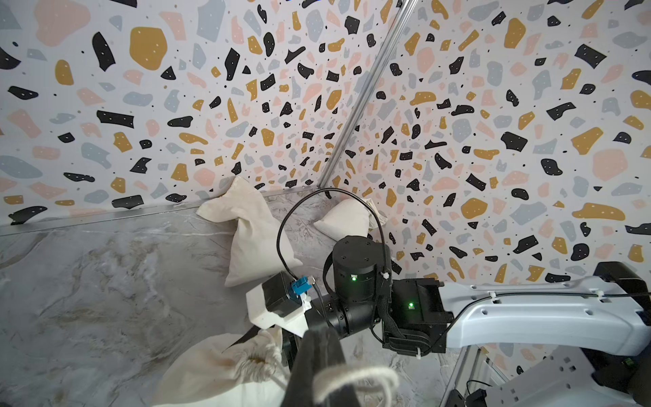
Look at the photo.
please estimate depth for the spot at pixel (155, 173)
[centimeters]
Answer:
52.5 cm
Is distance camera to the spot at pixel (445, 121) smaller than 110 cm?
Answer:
yes
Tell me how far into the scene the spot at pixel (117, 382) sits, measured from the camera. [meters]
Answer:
0.330 m
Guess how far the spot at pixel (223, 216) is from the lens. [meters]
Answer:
0.583 m
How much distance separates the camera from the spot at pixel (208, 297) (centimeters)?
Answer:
46.4 cm
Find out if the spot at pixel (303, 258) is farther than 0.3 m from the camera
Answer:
yes
